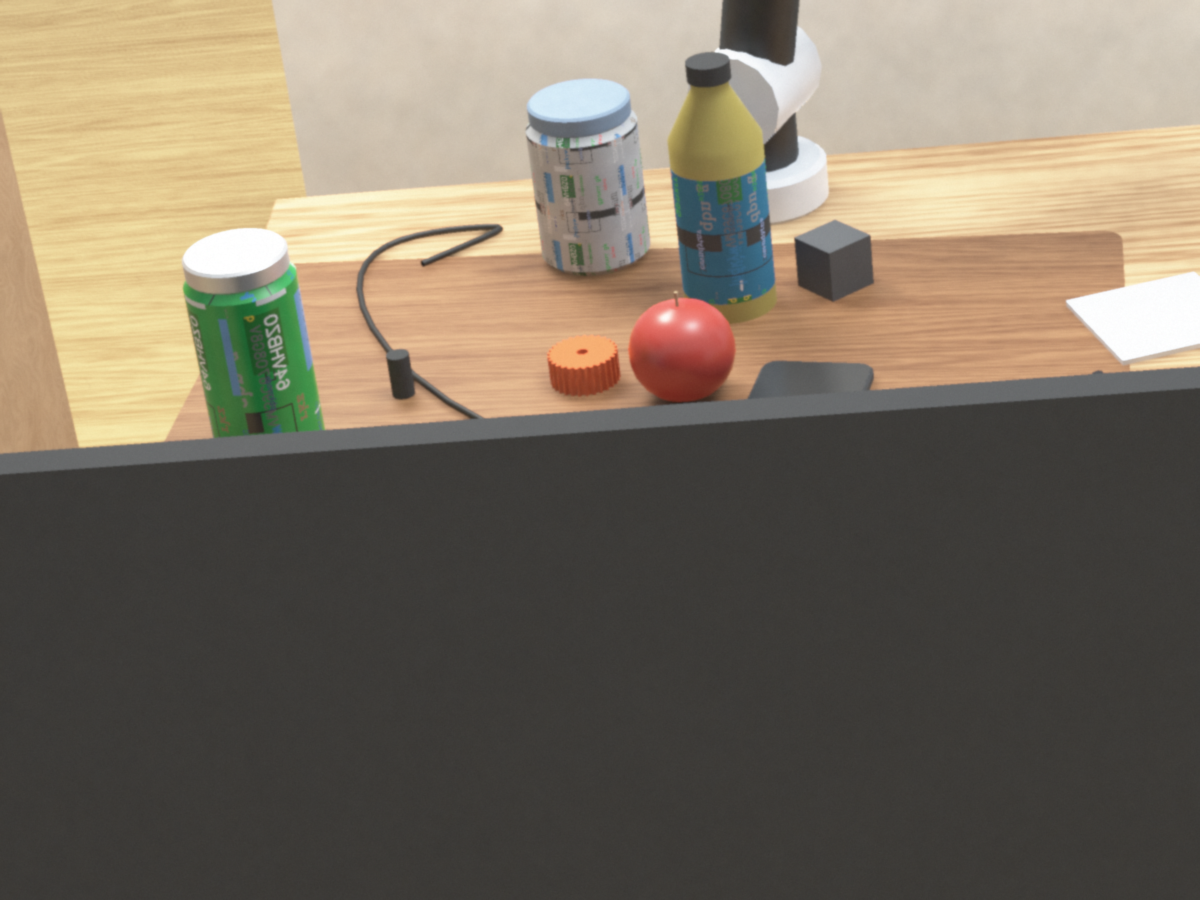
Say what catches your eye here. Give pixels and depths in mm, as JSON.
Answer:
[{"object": "cube", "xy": [834, 260], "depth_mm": 1936}]

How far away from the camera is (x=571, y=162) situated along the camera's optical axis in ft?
6.482

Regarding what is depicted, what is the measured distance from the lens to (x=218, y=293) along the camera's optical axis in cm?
175.4

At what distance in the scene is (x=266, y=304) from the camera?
1.760 m

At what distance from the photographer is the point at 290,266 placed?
1.786m

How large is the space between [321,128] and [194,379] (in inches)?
39.57

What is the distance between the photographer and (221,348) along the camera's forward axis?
69.76 inches

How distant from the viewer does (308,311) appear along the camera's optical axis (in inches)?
79.76

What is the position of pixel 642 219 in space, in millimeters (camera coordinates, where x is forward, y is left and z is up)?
(2022, -30, 165)

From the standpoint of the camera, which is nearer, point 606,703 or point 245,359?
point 606,703

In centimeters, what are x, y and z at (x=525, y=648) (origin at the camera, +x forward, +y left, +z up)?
(135.1, 3.6, -9.5)

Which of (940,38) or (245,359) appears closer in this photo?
(245,359)

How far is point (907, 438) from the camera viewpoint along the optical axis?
1.283 metres

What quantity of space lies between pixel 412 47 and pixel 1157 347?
0.752 meters

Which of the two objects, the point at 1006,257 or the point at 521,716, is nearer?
the point at 521,716

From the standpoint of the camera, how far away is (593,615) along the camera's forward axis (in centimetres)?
134.0

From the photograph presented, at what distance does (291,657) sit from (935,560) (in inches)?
12.25

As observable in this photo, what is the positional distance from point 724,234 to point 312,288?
1.089 ft
